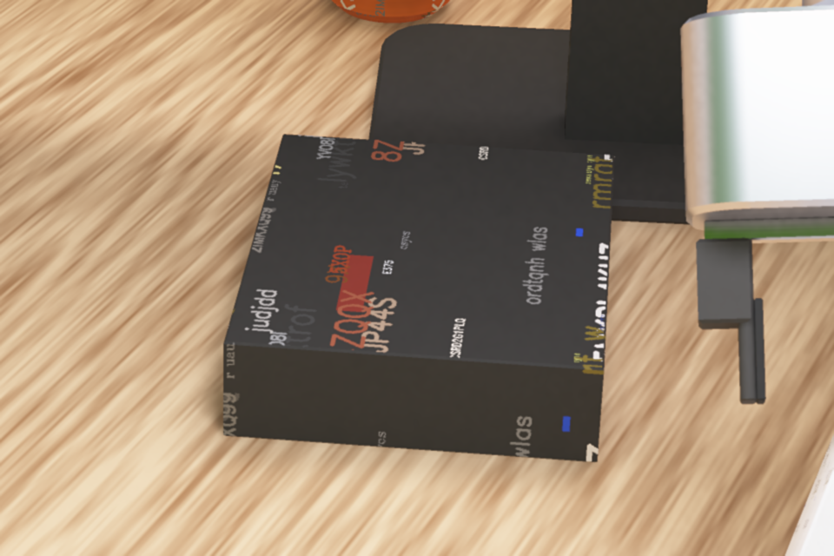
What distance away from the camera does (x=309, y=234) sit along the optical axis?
1.040m

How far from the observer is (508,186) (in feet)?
3.540

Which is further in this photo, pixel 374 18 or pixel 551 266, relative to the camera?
pixel 374 18

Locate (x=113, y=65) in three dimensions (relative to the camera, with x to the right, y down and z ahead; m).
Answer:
(-0.136, -0.095, 1.255)

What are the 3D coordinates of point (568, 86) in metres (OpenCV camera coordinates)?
(0.063, -0.080, 1.170)

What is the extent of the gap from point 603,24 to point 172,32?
0.231 meters

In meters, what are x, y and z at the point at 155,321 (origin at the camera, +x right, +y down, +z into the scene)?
(-0.098, 0.017, 1.058)

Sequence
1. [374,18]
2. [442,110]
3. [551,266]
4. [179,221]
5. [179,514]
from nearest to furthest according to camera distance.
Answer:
[179,514], [551,266], [179,221], [442,110], [374,18]

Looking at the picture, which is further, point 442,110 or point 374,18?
point 374,18

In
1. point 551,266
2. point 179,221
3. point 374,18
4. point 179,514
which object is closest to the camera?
point 179,514

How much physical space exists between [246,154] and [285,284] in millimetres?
186

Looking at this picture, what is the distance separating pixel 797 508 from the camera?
960 millimetres

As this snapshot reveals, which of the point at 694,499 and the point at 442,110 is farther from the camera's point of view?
the point at 442,110

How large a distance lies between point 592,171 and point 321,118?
16.7cm

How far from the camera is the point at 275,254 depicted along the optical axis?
102.6cm

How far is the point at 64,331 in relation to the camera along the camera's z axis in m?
1.049

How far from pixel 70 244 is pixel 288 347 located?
172 millimetres

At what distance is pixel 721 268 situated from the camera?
0.772 metres

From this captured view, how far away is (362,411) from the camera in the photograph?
0.979m

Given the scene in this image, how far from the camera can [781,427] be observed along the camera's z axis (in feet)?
3.299

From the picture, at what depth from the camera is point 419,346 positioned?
971 millimetres

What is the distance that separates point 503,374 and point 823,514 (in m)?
0.283

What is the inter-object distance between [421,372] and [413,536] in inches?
2.44
